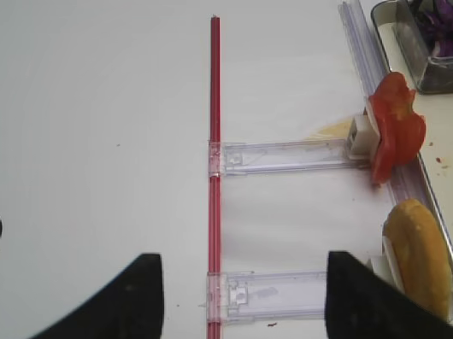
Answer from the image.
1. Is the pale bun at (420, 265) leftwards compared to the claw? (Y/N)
N
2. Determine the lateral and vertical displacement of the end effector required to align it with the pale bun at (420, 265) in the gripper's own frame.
right: 10.8 cm, down: 6.7 cm
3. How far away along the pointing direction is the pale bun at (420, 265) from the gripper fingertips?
11.5 cm
